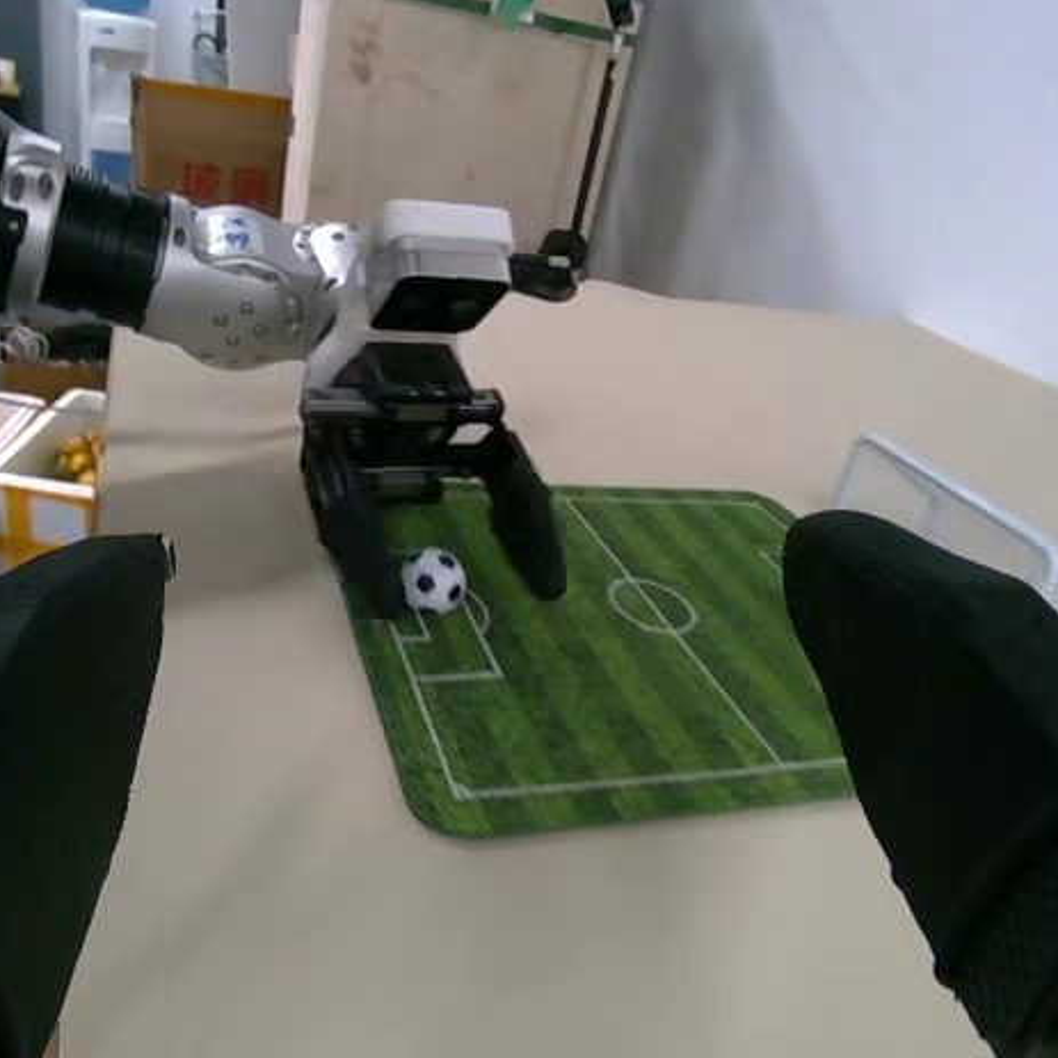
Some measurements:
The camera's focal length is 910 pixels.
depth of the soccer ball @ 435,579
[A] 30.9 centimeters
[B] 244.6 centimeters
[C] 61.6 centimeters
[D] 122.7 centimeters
A
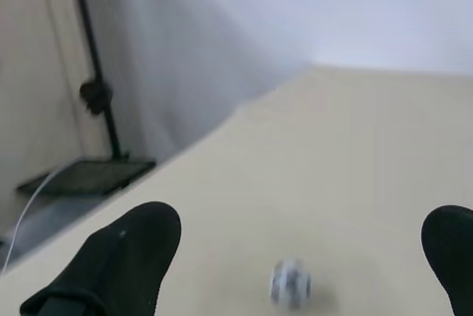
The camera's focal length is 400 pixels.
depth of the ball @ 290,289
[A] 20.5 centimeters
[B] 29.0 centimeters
A
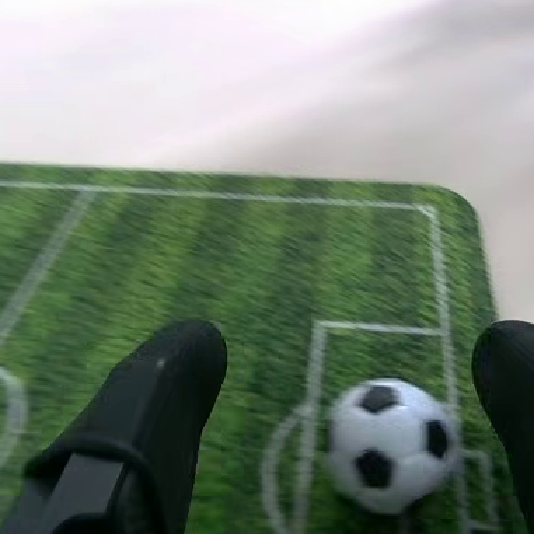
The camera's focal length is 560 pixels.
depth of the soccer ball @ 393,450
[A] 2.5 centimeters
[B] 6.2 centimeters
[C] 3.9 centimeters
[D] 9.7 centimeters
D
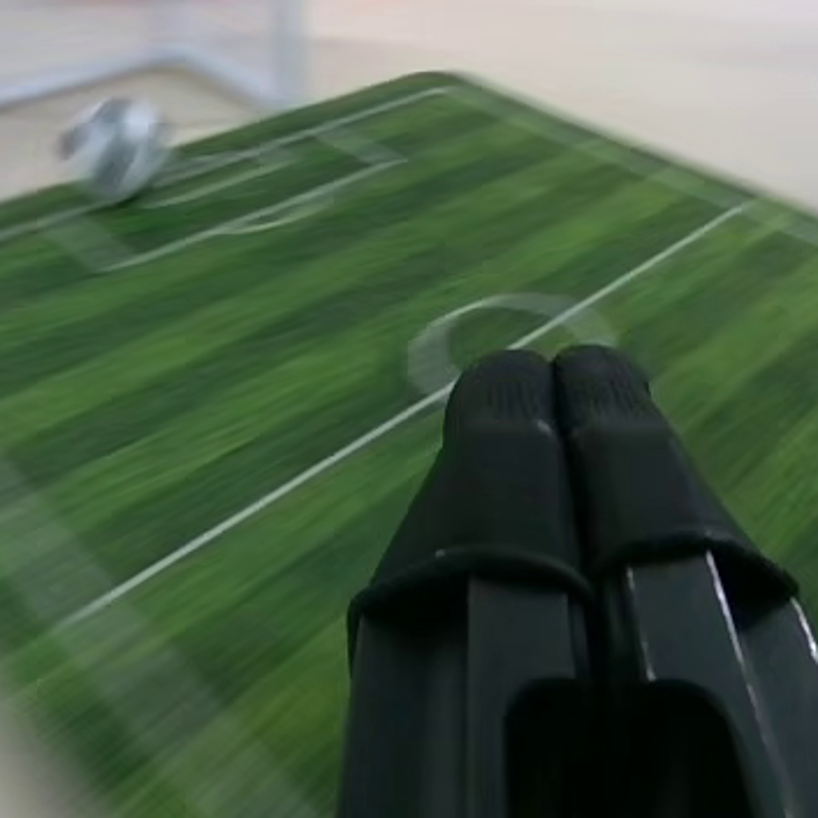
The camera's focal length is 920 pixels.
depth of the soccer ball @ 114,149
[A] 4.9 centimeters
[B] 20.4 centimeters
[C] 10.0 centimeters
B
